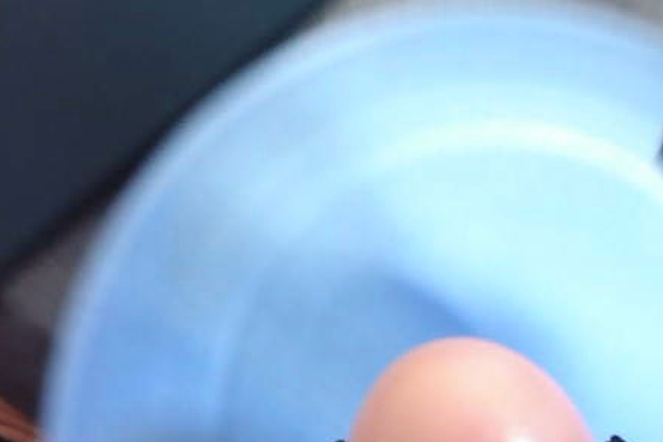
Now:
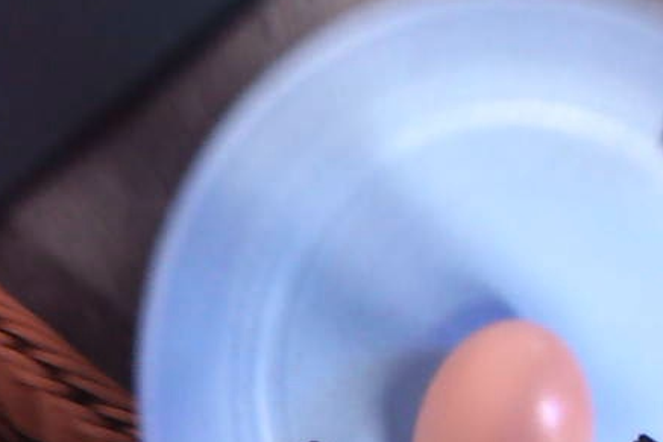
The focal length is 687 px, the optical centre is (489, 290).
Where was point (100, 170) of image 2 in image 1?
[93, 239]
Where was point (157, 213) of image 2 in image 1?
hidden
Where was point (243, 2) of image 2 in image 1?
[240, 57]
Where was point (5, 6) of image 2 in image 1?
out of view
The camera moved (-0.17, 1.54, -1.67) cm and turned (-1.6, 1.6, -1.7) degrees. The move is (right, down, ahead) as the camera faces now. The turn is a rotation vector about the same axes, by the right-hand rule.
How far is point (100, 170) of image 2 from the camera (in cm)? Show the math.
Same point in image 1: (93, 239)
Lens distortion: small
With the camera's turn undone = (93, 239) rotated by (1.6, -1.6, 1.7) degrees = (68, 206)
Parallax in y = 206 - 170 = 36 px
Pixels from centre = 206 - 290 = -84 px
Depth = (focal length × move down - pixels from centre × move ahead) / parallax = (687 × 1.54 - (-84) × (-1.67)) / 36 = (1057.98 - 140.28) / 36 = 917.7 / 36 = 25.5 cm
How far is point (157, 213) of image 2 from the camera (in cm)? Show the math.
Same point in image 1: hidden, so can't triangulate
Depth by eye ≈ 25.6 cm
